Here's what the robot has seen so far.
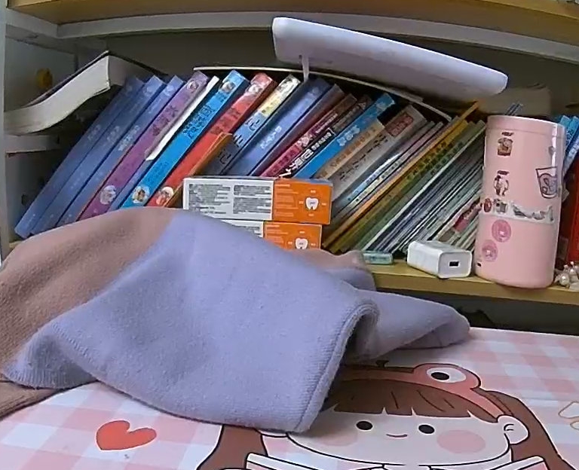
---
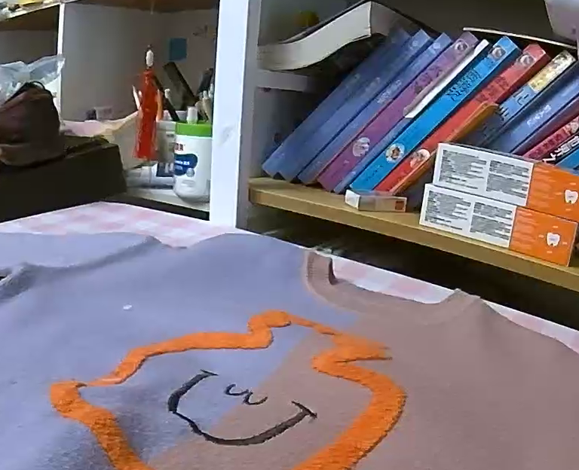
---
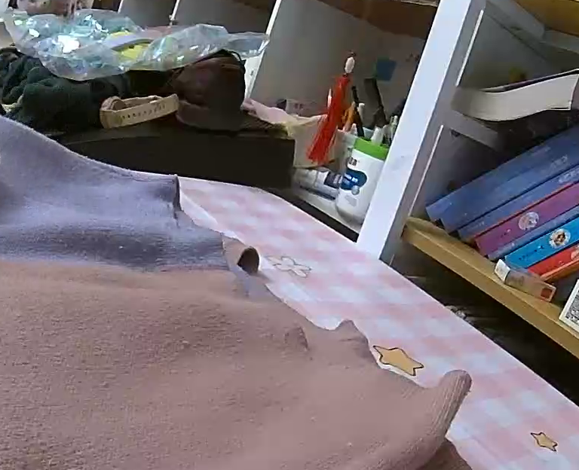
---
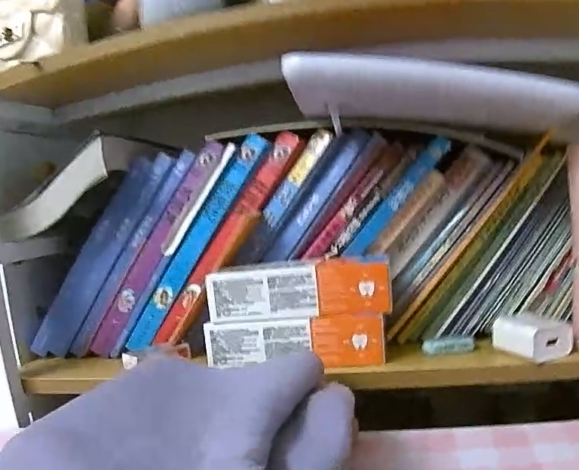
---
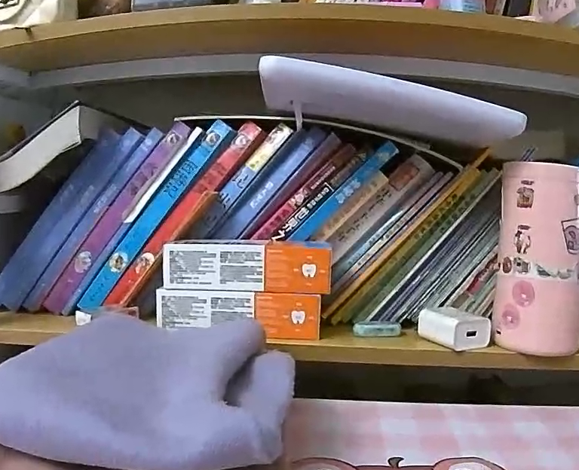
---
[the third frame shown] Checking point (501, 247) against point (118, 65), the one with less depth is point (501, 247).
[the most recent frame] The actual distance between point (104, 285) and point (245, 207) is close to 16.0 cm.
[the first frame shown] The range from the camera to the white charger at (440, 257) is 51.6 cm.
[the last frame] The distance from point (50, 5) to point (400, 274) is 41.7 cm.
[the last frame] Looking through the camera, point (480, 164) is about 51.6 cm away.
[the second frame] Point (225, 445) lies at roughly 22.0 cm from the camera.
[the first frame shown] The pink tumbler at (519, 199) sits 49.6 cm from the camera.
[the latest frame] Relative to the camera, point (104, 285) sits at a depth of 53.9 cm.
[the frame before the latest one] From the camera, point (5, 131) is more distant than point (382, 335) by 10.3 cm.
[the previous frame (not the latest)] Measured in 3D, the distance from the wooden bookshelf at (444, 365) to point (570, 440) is 11.4 cm.
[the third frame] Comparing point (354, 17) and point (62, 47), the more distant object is point (354, 17).
